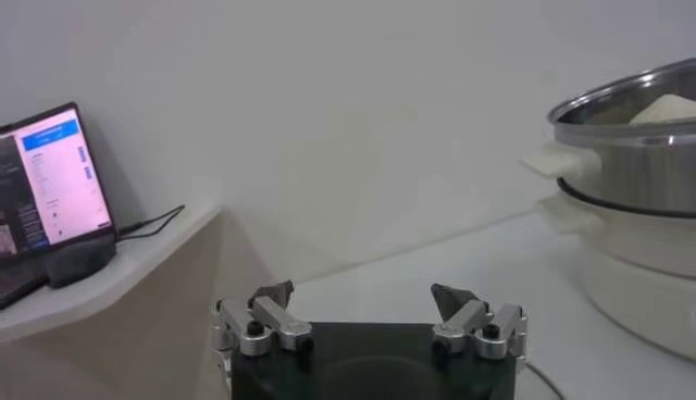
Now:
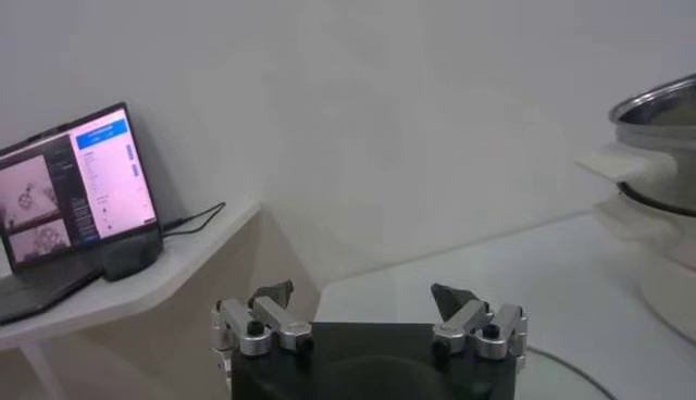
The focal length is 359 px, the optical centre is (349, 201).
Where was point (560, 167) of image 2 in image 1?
[513, 167]
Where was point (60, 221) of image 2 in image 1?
[5, 227]
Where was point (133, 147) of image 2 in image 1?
[85, 149]
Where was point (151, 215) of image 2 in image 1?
[106, 219]
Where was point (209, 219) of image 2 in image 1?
[167, 222]
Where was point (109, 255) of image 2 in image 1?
[54, 261]
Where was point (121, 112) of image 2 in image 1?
[71, 112]
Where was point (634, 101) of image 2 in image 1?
[571, 103]
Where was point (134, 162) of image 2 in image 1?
[86, 164]
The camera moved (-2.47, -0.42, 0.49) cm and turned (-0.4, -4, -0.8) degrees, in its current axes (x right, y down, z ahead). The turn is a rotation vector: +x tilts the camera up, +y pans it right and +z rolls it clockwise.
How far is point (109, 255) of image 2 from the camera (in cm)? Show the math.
In image 1: (54, 261)
Lens distortion: small
Without the rotation = (54, 261) rotated by (0.4, 4, 0.8) degrees = (93, 252)
Disparity in x = 93 - 109 = -16 px
Pixels from centre = 93 - 349 = -256 px
Depth = (focal length * move right - pixels from centre * move ahead) / disparity = (359 * (-2.47) - (-256) * 0.49) / (-16) = (-886.73 - (-125.44)) / (-16) = -761.29 / (-16) = 47.6 cm
